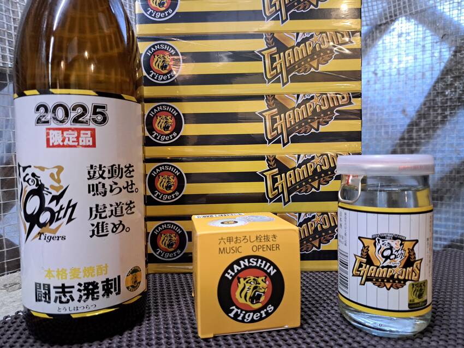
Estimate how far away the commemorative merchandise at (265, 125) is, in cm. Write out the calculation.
Opposite edges: (144, 127), (361, 122)
Actual size ≈ 25.3 cm
Size in the image = √((361 − 144)² + (127 − 122)²) = 217 px
Focal length ≈ 320 px
Distance from the camera = focal length × actual size ÷ size in the image = 320 × 25.3 ÷ 217 = 37.3 cm
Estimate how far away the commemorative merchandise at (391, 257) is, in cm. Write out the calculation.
Opposite edges: (385, 155), (385, 336)
Actual size ≈ 12.0 cm
Size in the image = 336 − 155 = 181 px
Distance from the camera = focal length × actual size ÷ size in the image = 320 × 12.0 ÷ 181 = 21.2 cm
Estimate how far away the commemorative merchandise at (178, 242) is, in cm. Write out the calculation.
Opposite edges: (146, 246), (337, 241)
Actual size ≈ 22.6 cm
Size in the image = √((337 − 146)² + (246 − 241)²) = 191 px
Distance from the camera = focal length × actual size ÷ size in the image = 320 × 22.6 ÷ 191 = 37.9 cm
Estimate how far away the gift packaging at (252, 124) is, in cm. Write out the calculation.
Opposite edges: (144, 127), (361, 123)
Actual size ≈ 25.2 cm
Size in the image = √((361 − 144)² + (127 − 123)²) = 217 px
Distance from the camera = focal length × actual size ÷ size in the image = 320 × 25.2 ÷ 217 = 37.2 cm
